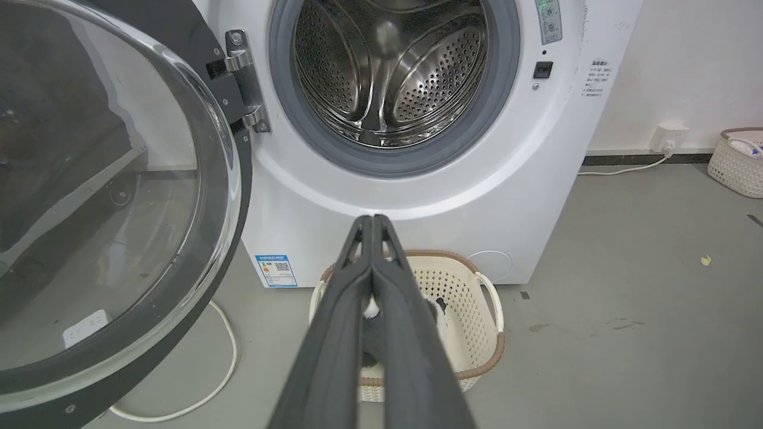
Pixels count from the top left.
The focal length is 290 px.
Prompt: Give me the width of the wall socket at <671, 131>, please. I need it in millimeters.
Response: Maybe 105 millimeters.

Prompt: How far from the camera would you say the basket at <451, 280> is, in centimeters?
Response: Approximately 58.2 centimeters.

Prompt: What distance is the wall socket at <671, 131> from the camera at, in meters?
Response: 0.936 meters.

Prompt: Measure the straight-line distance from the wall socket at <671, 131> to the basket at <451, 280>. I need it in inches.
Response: Straight line: 39.6 inches.

